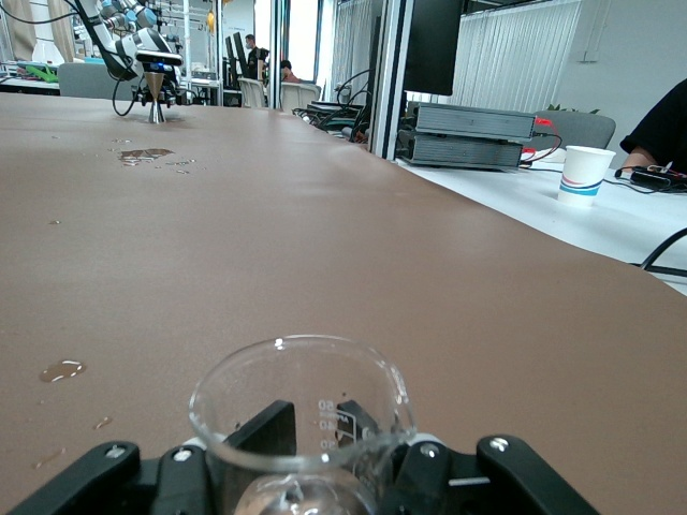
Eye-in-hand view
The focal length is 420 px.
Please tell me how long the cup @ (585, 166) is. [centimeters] roughly 8.6 cm
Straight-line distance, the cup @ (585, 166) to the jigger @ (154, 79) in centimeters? roughly 93.6 cm
